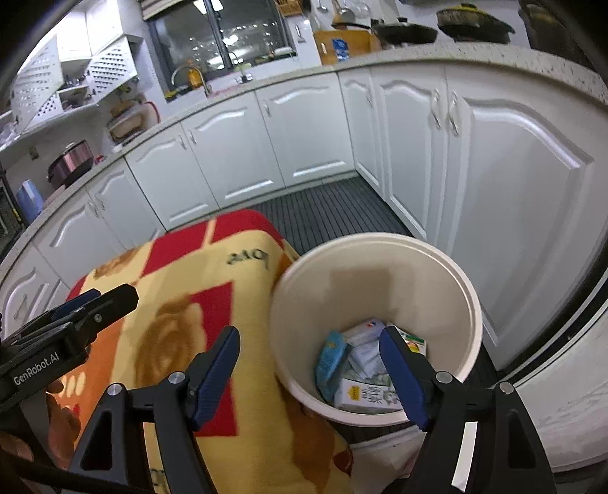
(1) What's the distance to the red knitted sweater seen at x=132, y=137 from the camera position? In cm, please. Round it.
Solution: Not visible
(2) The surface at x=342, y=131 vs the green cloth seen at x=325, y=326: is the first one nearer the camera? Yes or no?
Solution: Not visible
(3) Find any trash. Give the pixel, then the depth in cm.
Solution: x=355, y=371, 39 centimeters
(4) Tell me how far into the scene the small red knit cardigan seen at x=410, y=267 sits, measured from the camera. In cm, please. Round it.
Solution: No small red knit cardigan in view
